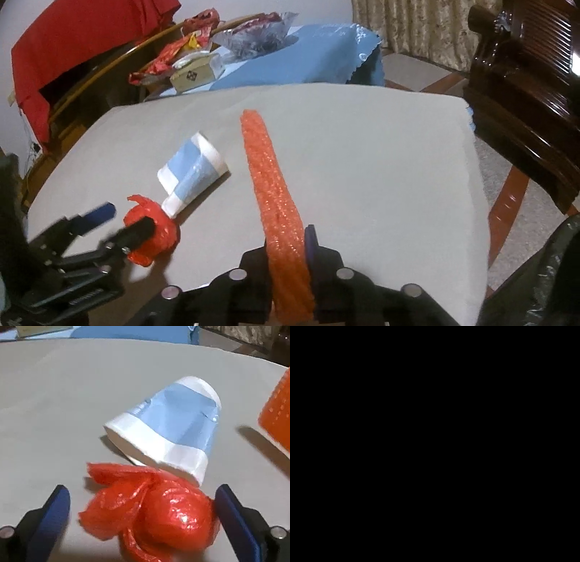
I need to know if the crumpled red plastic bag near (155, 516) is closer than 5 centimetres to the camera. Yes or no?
no
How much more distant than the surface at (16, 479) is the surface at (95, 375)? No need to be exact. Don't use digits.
ten centimetres
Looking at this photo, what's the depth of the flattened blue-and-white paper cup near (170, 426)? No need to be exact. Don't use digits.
seventeen centimetres
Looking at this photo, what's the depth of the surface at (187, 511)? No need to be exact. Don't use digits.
eleven centimetres
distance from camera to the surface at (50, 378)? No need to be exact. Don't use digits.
twenty-five centimetres
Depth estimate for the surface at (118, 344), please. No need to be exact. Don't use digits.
thirty-two centimetres
